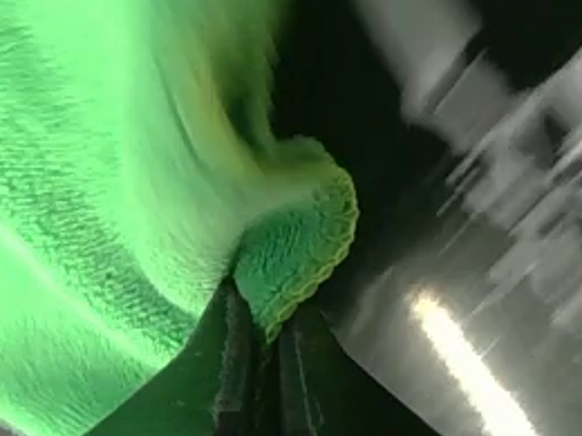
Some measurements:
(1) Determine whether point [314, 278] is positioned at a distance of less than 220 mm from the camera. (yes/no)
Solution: yes
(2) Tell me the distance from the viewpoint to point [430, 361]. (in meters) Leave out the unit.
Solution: 0.150
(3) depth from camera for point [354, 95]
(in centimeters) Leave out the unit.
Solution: 11.8
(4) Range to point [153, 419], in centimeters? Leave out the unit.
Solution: 8.7
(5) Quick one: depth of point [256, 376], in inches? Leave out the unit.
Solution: 4.1
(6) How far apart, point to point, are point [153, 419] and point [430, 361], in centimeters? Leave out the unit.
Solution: 7.3
